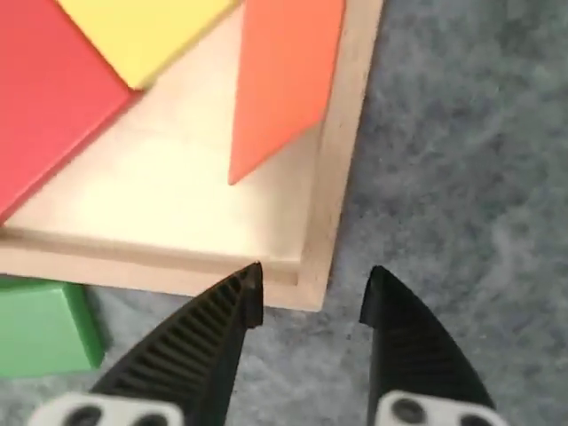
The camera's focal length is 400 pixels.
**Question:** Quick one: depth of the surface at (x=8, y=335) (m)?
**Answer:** 0.136 metres.

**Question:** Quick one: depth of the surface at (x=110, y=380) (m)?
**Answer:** 0.079 metres.

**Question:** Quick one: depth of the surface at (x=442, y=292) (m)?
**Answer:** 0.135 metres.

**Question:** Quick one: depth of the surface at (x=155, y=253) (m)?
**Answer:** 0.131 metres.

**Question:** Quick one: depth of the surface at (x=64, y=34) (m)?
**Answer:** 0.105 metres.

